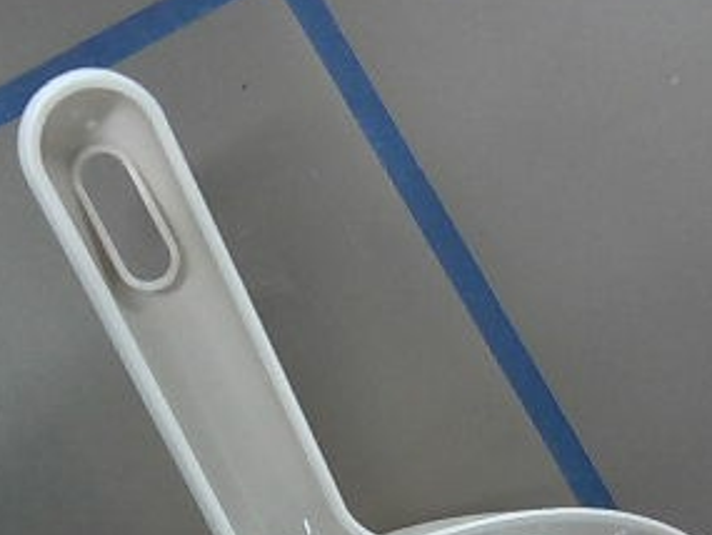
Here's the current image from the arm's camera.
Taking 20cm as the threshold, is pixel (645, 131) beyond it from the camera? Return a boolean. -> true
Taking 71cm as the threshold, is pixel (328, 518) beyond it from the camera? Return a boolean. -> false
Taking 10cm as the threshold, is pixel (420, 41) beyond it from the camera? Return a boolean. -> true
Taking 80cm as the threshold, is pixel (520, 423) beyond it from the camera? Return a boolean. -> false
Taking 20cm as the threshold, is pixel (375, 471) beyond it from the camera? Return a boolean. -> true
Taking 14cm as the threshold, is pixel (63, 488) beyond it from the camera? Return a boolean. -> true
